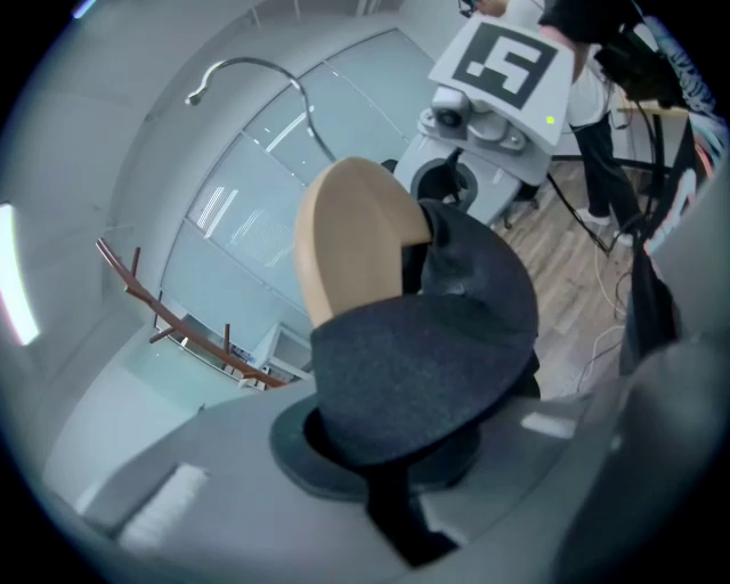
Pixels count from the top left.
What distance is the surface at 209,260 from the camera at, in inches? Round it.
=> Around 65 in.
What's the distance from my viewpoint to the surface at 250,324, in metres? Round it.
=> The camera is 2.10 m from the surface at 250,324.
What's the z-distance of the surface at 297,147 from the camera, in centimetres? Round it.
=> The depth is 138 cm.
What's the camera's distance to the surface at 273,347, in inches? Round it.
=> 69 in or so.
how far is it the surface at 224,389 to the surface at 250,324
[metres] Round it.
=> About 1.46 m apart.
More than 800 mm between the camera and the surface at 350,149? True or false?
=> true
